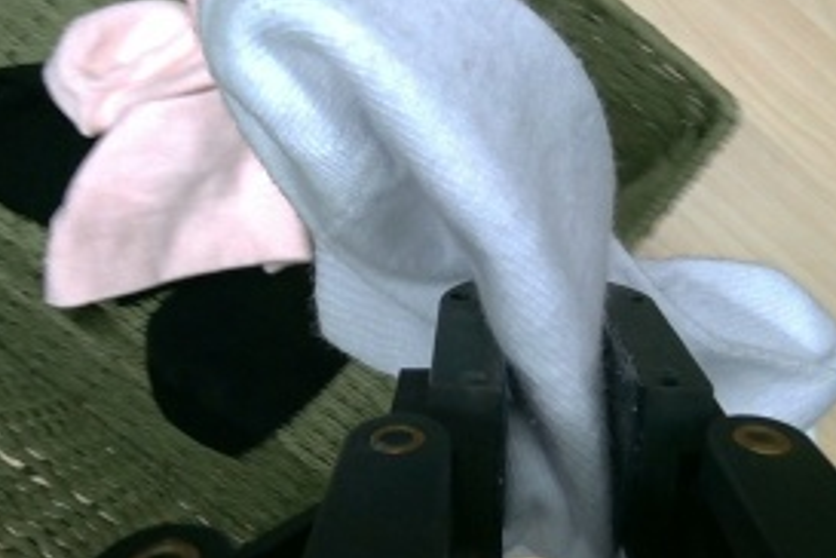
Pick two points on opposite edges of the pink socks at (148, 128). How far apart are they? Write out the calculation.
Physical span: about 12.0 cm
Opposite edges: (124, 5), (178, 276)
Span in pixels = sqrt((178 - 124)^2 + (276 - 5)^2) = 276 px
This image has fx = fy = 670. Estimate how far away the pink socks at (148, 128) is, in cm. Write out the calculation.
Depth = focal length * physical span / span in pixels = 670 * 12.0 / 276 = 29.1 cm
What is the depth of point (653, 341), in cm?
8.8
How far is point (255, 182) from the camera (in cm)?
27.9
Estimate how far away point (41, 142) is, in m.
0.294
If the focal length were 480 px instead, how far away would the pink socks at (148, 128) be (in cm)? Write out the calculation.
Depth = focal length * physical span / span in pixels = 480 * 12.0 / 276 = 20.9 cm
